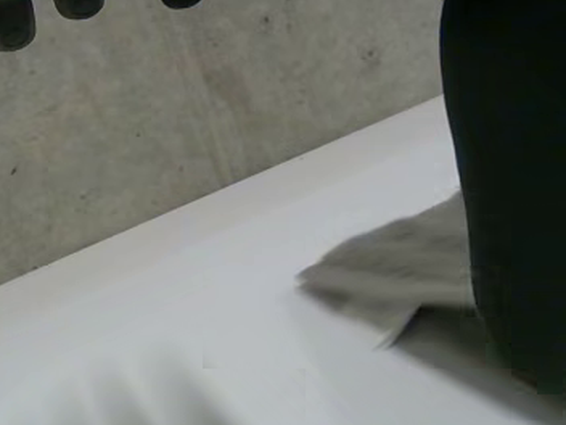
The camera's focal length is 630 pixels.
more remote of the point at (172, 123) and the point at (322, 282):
The point at (172, 123)
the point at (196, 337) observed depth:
0.42 meters
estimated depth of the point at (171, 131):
0.66 meters
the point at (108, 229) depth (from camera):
0.63 meters
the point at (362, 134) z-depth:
0.72 meters
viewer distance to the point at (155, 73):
0.64 meters
